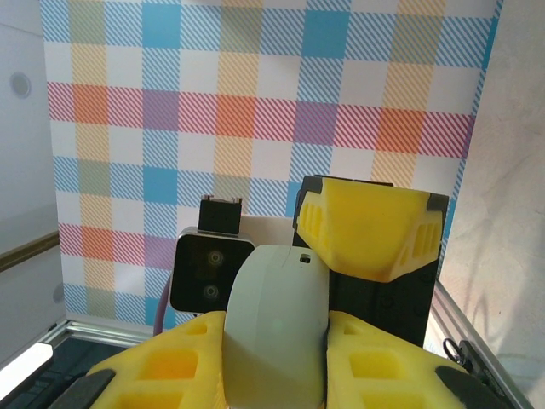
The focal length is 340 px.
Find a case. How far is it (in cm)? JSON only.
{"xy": [277, 324], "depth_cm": 7.9}
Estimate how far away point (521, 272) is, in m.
0.431
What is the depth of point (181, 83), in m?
0.734
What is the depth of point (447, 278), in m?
0.651
